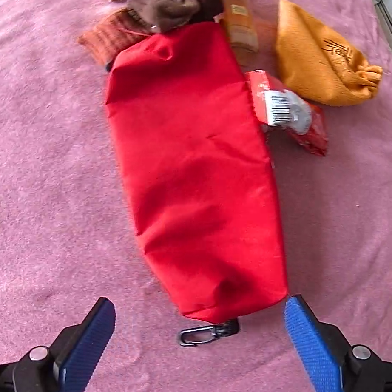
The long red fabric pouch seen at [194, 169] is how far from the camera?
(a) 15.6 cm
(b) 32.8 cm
(a) 15.6 cm
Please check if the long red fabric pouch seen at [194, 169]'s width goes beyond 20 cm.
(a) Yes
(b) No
(b) No
